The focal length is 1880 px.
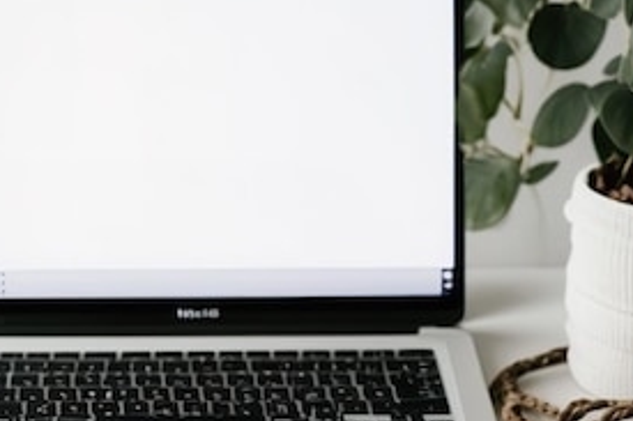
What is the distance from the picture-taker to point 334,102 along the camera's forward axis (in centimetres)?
155

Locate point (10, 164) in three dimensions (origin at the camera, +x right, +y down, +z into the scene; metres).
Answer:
(-0.25, -0.04, 1.53)

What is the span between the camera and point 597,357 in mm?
1452

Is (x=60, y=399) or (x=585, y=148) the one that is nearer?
(x=60, y=399)

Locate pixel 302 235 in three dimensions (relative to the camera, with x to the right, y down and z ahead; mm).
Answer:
(-11, 21, 1548)

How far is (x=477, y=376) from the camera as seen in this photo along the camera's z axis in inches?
56.9

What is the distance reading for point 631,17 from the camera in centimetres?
151

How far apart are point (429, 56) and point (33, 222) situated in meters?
0.35

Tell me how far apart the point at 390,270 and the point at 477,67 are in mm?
197

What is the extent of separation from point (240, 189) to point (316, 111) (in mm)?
89

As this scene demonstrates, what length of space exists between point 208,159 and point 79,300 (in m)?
0.16

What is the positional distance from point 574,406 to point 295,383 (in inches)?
8.2

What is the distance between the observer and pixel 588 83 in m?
1.75

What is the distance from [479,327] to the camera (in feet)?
5.30

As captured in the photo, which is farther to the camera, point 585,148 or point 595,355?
point 585,148

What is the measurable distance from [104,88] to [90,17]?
0.06m

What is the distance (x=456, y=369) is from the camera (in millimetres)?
1461

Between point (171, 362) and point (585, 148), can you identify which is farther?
point (585, 148)

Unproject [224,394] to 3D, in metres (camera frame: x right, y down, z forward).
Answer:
(-0.07, 0.14, 1.40)

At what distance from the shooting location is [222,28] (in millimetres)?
1540

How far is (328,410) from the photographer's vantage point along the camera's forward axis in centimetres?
137
